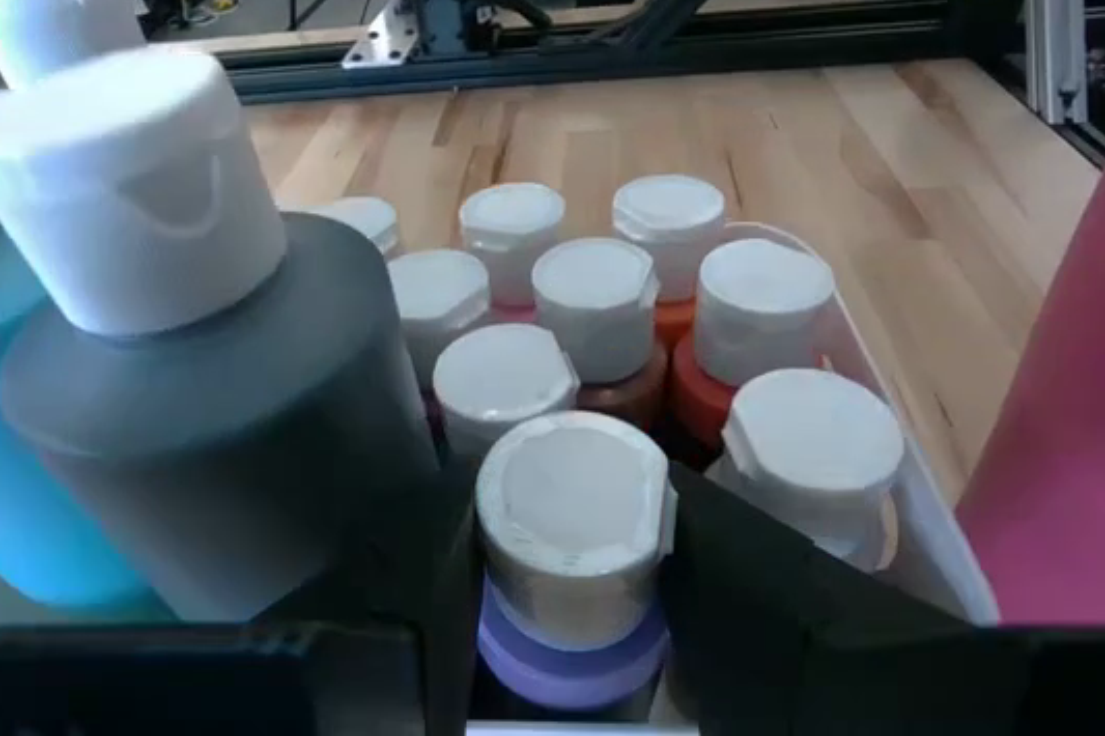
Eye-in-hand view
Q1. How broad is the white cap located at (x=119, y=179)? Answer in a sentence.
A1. A grasp on the white cap located at (x=119, y=179) requires a jaw opening of about 2.5 cm.

